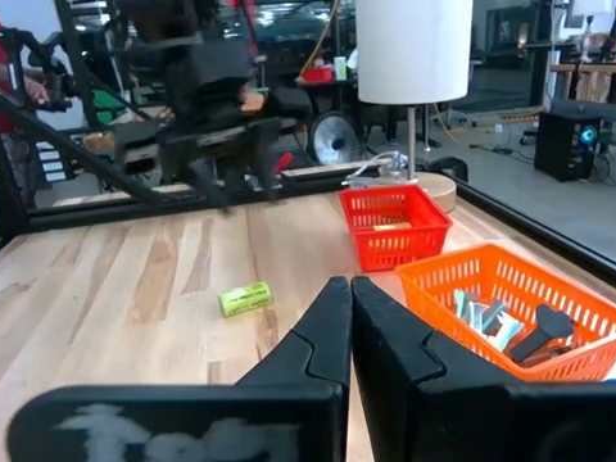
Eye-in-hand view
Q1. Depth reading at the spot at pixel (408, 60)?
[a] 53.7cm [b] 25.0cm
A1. [a] 53.7cm

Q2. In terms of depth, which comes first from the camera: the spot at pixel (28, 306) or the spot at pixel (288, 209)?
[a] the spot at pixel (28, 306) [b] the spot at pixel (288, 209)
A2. [a] the spot at pixel (28, 306)

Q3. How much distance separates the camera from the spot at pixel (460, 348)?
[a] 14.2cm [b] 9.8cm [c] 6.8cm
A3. [c] 6.8cm

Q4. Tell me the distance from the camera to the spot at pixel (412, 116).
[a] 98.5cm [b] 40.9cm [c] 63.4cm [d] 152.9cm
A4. [c] 63.4cm

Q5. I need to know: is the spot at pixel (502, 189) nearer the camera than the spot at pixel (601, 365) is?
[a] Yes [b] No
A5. [b] No

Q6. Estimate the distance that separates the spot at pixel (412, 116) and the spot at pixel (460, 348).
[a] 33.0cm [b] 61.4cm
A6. [b] 61.4cm

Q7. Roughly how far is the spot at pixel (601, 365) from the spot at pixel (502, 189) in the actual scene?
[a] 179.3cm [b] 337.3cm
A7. [b] 337.3cm

